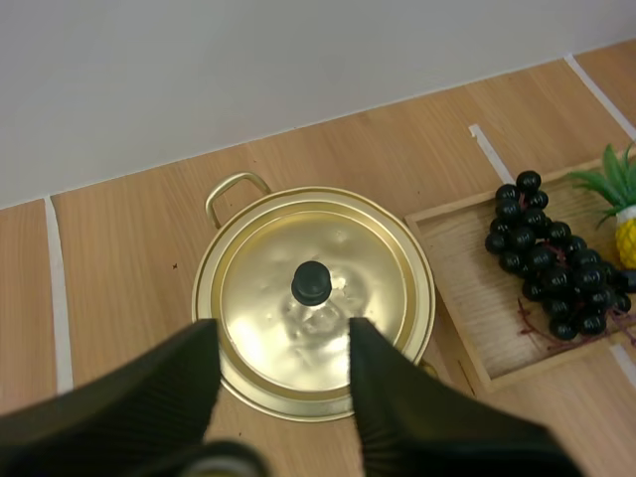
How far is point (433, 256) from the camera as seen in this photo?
356mm

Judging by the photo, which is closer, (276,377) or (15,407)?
(276,377)

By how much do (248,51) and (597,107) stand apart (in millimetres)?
396

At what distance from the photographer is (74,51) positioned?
275 millimetres

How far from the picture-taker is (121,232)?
377mm

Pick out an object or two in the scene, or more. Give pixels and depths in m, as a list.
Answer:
- lid (328,249): 0.291 m

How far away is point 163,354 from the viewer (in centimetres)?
8.7

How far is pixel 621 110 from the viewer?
439mm

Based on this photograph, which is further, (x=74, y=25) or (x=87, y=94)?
(x=87, y=94)

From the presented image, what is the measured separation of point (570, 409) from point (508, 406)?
0.050 meters

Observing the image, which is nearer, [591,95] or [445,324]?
[445,324]

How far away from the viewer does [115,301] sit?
13.71 inches

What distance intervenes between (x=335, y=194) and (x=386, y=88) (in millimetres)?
178

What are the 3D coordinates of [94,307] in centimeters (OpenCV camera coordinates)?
(-20.5, 6.7, 34.6)

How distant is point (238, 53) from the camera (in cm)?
32.3

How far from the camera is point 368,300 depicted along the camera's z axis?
0.273m

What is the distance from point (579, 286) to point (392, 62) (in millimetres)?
266

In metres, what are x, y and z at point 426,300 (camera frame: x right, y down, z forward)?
(0.073, 0.047, 0.271)
